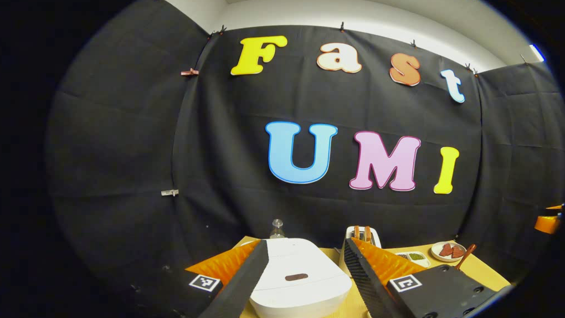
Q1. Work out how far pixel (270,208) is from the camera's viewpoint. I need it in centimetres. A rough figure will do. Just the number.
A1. 80

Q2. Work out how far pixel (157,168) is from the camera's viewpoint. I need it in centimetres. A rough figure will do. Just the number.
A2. 70

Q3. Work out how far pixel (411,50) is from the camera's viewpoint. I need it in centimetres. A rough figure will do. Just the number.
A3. 64

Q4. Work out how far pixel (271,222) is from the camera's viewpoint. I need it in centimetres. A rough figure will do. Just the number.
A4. 80

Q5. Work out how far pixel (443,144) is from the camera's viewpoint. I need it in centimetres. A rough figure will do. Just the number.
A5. 64

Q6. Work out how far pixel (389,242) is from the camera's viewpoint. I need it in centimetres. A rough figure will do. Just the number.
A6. 69

